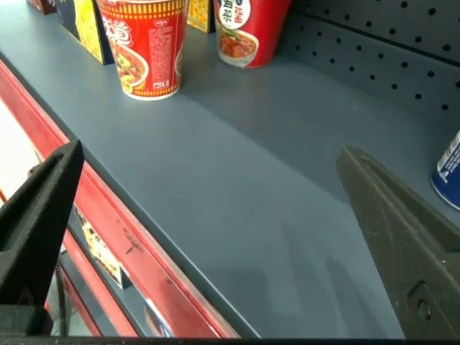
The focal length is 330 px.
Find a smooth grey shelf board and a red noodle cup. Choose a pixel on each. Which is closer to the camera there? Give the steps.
Smooth grey shelf board: at (213, 157), depth: about 29.9 cm
Red noodle cup: at (252, 1), depth: about 36.3 cm
Comparison: 29.9 < 36.3
Closer to the camera: smooth grey shelf board
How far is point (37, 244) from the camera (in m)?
0.08
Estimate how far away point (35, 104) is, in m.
0.34
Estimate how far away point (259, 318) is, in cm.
20.0
